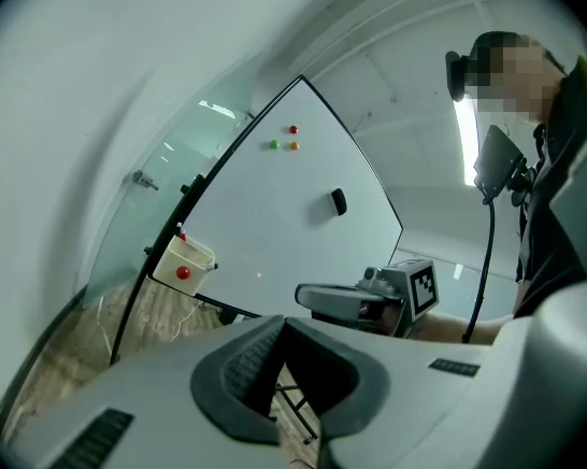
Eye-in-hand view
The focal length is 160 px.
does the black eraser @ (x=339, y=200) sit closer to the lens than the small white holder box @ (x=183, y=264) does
No.

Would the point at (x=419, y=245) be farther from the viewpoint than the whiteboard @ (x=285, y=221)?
Yes.

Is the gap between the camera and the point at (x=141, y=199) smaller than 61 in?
Yes.

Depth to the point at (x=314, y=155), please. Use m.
Estimated at 0.59 m.

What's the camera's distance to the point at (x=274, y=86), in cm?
180 cm.

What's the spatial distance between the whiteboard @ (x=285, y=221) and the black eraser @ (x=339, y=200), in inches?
It's about 10 in.

